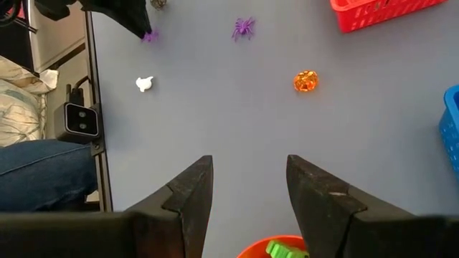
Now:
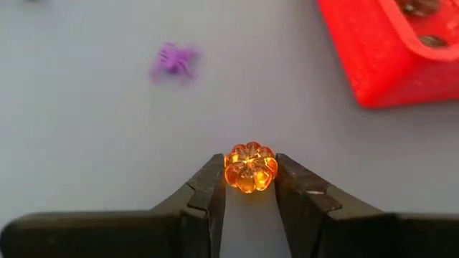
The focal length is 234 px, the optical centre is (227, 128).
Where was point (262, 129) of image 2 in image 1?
[290, 54]
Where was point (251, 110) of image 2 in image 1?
[284, 46]
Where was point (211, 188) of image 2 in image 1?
on the gripper
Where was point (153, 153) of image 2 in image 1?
[240, 74]
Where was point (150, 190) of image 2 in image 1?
[242, 89]
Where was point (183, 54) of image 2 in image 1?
[247, 23]
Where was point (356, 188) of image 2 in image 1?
[336, 73]
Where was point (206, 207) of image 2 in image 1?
on the gripper
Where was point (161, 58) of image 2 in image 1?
[236, 27]
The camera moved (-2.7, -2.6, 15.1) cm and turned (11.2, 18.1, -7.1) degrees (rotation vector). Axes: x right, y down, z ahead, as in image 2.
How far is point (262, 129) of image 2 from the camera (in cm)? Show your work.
Same point in image 1: (290, 54)
Lens distortion: small
Without the rotation = (290, 54) rotated by (-11.2, -18.1, 7.1) degrees = (219, 107)
Shift in x = 219 - 262 = -43 px
Pixels from centre = 219 - 227 = -8 px
Depth = (focal length * move right - pixels from centre * move ahead) / shift = (234 * (-2.7) - (-8) * 15.1) / (-43) = (-631.8 - (-120.8)) / (-43) = -511 / (-43) = 11.9 cm
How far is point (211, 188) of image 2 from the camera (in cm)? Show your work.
Same point in image 1: it moves with the camera, so can't triangulate
Estimated depth ≈ 7.0 cm
